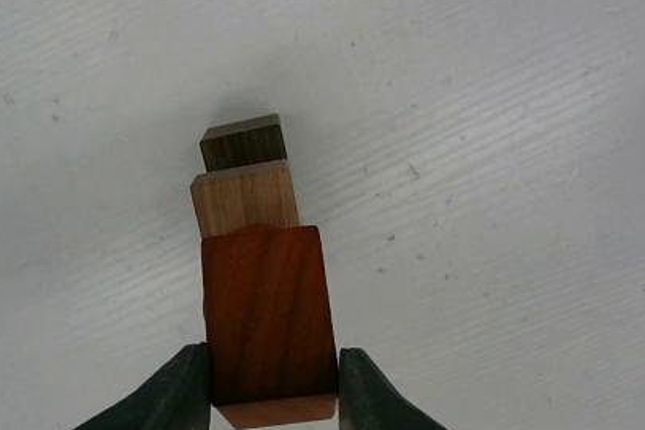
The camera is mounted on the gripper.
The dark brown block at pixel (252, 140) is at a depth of 9 inches.
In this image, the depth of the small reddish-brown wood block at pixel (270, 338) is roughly 6 inches.
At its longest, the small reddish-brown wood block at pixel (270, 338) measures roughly 2 inches.
